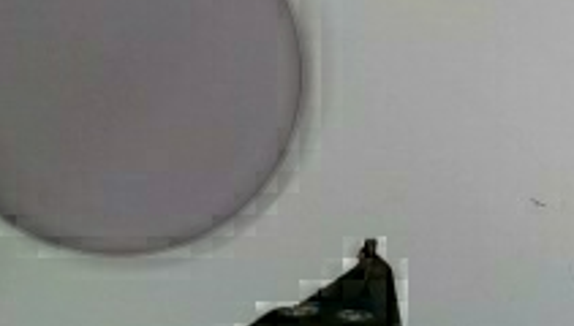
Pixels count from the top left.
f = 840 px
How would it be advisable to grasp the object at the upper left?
Gently, by its edge.

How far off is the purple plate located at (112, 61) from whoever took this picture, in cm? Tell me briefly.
The purple plate located at (112, 61) is at a depth of 50.4 centimeters.

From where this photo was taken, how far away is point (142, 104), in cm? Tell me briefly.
Point (142, 104) is at a depth of 50.5 centimeters.

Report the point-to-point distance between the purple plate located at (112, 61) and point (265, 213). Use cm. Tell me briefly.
The real-world distance between the purple plate located at (112, 61) and point (265, 213) is approximately 13.0 centimeters.

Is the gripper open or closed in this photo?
It cannot be determined.

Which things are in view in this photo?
A round, greyish-purple, plate-like object, a dark pointed object that may be part of the gripper, and a small dark mark are visible against a pale grey surface.

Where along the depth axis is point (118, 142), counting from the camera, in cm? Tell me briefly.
The distance from the camera to point (118, 142) is 50.6 centimeters.

